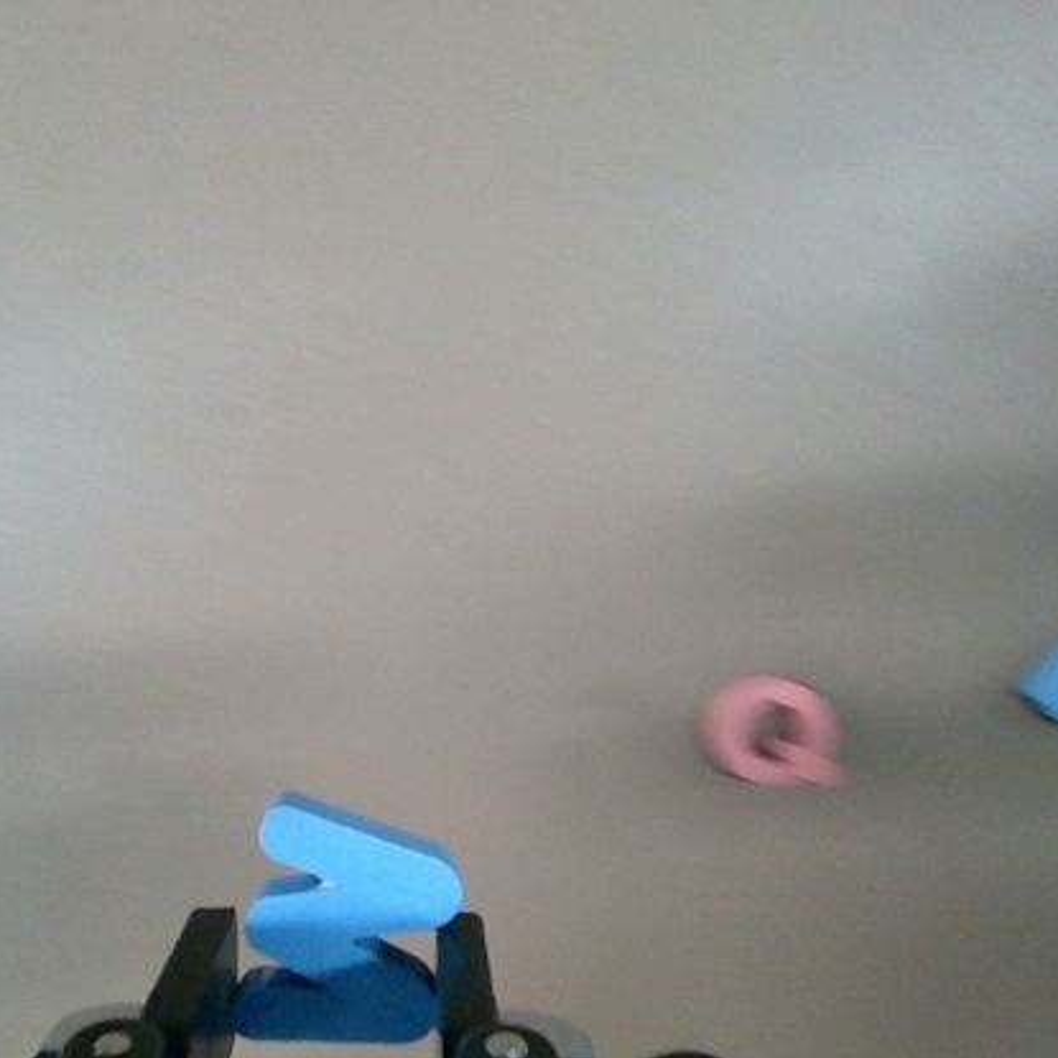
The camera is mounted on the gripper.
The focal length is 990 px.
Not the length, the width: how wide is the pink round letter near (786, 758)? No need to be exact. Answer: around 4 centimeters
